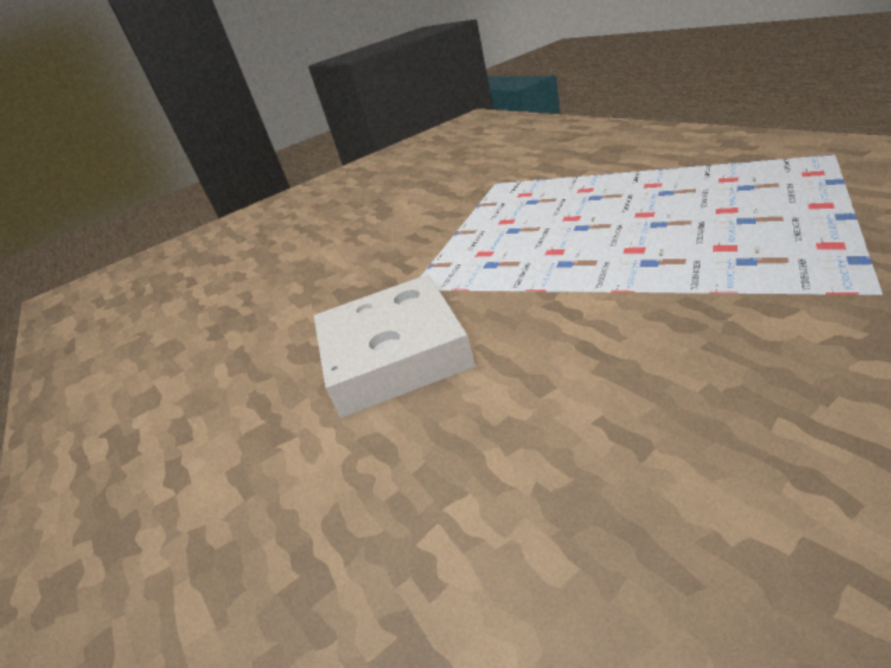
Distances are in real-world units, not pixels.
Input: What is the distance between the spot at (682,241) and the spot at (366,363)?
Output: about 24.3 cm
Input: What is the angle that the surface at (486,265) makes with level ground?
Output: about 0 deg
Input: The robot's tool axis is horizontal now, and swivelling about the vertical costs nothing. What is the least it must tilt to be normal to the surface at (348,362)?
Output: about 90 deg
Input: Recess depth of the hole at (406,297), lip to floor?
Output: about 0.7 cm
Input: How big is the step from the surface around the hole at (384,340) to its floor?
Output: about 0.7 cm
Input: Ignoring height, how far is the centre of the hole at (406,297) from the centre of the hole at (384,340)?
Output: about 4.9 cm
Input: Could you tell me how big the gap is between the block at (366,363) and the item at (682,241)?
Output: about 1.6 cm
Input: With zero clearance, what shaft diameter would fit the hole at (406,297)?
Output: about 1.9 cm
